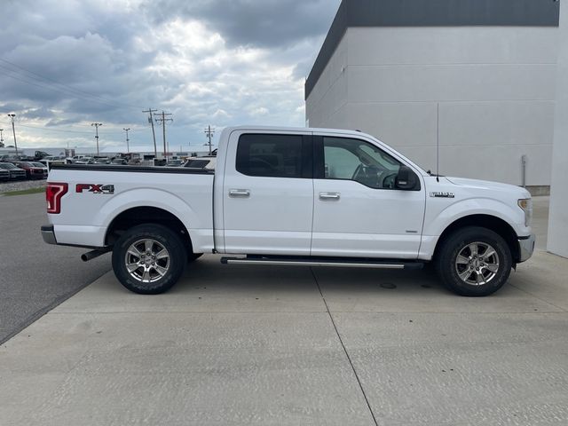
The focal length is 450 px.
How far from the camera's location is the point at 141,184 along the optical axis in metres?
5.45

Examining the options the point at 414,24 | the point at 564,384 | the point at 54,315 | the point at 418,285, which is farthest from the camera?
the point at 414,24

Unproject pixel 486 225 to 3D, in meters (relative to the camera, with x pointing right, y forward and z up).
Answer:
(2.58, 5.75, -0.16)

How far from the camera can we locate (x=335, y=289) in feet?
19.5

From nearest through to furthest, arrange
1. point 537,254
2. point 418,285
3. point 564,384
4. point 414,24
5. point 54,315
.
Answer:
point 564,384 < point 54,315 < point 418,285 < point 537,254 < point 414,24

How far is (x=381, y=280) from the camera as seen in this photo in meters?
6.42

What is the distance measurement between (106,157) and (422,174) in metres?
73.9

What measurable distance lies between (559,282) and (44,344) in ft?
21.1

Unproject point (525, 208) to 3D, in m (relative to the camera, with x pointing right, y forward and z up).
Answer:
(2.98, 5.55, 0.06)

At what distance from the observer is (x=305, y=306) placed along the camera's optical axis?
17.2 ft

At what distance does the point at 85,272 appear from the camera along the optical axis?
6883 millimetres

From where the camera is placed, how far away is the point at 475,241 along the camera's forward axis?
5.43 metres

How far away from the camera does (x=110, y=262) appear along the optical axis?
7.65m

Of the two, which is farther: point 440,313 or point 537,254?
point 537,254

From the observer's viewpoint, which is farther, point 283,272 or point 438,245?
point 283,272

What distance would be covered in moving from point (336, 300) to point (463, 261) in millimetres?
1618

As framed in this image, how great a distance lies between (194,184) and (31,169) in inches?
1490

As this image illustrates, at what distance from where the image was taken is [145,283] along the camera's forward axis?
5.59 meters

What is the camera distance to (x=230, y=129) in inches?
223

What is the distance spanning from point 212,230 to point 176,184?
706 millimetres

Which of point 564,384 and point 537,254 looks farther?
point 537,254

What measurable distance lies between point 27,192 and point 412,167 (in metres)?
25.6

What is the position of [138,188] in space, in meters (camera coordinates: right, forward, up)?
(-1.77, 5.46, 0.30)
